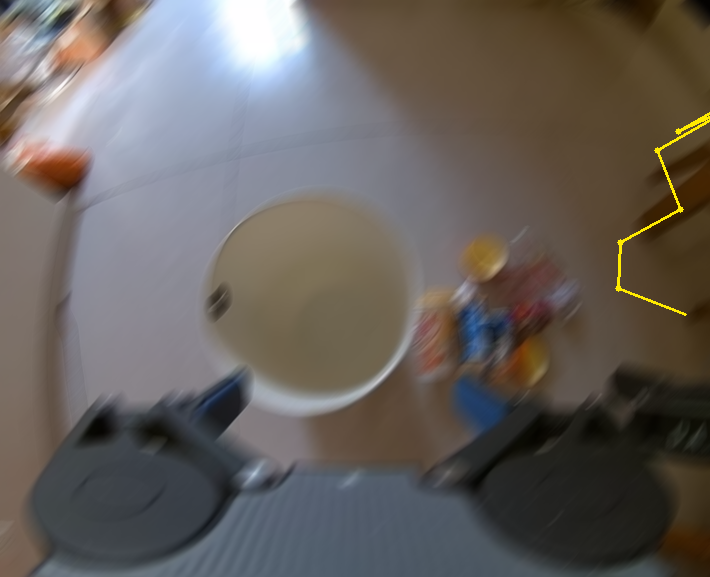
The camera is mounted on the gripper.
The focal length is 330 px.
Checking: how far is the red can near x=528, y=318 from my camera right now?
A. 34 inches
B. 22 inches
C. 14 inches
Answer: B
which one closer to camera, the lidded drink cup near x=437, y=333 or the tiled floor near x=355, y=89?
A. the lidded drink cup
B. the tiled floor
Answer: A
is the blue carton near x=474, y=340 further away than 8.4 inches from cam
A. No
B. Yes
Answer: B
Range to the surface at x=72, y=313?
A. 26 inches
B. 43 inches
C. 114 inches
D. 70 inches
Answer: A
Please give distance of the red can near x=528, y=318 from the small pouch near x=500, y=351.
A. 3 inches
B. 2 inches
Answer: A
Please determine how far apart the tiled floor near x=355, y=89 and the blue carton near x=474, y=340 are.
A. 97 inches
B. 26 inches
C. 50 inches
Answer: B
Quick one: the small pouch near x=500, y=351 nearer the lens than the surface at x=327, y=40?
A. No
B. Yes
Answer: B
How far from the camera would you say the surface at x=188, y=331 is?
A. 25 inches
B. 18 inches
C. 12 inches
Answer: A
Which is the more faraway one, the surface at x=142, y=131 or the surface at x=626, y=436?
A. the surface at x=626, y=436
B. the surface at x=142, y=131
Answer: B
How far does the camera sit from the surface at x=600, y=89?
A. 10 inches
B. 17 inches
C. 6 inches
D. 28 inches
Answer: D
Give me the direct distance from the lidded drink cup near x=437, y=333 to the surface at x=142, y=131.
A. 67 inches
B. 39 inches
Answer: B
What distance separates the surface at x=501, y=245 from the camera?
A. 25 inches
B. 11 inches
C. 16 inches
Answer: A
